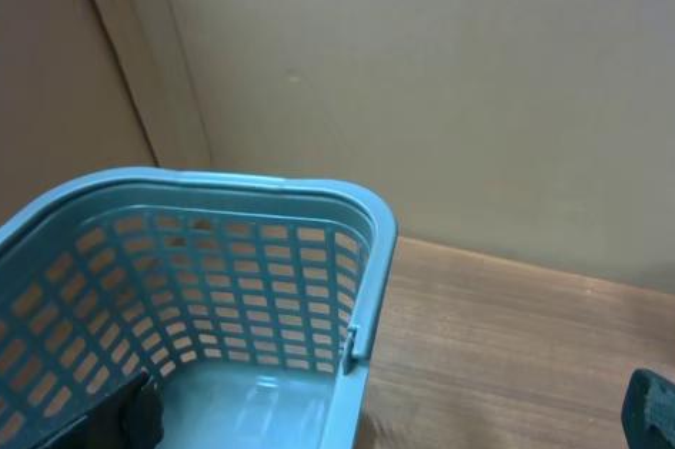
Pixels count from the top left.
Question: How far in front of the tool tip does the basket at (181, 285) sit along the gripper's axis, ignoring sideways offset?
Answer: Around 32.8 cm

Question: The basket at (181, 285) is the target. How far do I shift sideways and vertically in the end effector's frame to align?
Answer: Left by 21.7 cm and down by 18.4 cm

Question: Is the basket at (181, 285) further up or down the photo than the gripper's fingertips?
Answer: Up

